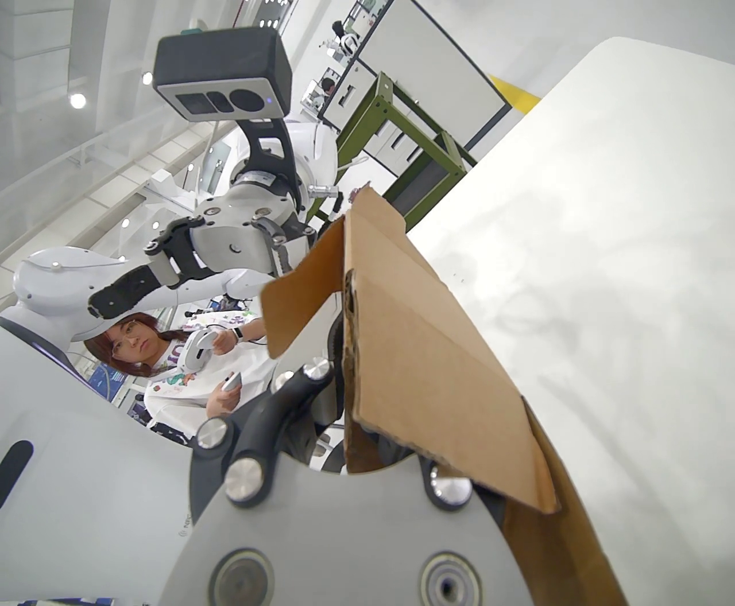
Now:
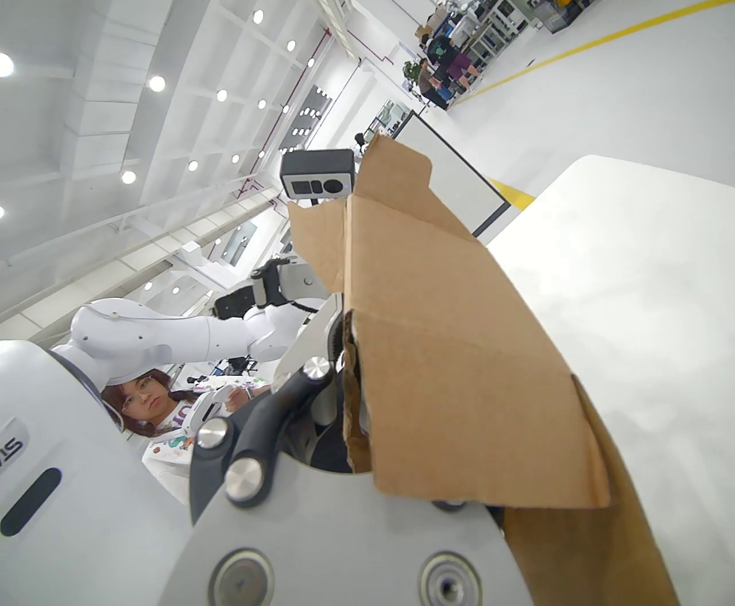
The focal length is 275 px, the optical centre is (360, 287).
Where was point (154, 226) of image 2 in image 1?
[117, 155]
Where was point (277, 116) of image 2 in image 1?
[237, 6]
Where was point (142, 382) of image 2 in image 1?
[127, 326]
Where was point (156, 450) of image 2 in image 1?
[156, 388]
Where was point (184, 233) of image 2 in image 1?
[151, 161]
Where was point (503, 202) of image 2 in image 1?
[504, 104]
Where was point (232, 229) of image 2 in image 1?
[204, 152]
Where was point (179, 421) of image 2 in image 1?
[174, 360]
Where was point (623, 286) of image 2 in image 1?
[651, 207]
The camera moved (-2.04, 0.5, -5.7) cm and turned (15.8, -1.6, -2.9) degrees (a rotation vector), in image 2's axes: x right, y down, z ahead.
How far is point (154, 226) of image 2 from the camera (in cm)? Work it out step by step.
Same point in image 1: (117, 155)
Lens distortion: too large to triangulate
Depth by eye: about 530.1 cm
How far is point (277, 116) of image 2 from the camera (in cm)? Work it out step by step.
Same point in image 1: (237, 6)
Lens distortion: too large to triangulate
Depth by eye: about 647.5 cm
